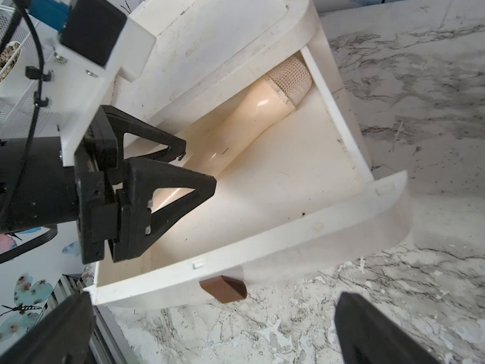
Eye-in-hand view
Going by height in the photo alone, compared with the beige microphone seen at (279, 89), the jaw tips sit lower.
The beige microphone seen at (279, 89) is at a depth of 24 centimeters.
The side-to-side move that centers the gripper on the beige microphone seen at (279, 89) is 6 centimeters right.
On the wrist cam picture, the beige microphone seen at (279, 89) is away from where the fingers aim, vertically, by 3 centimeters up.
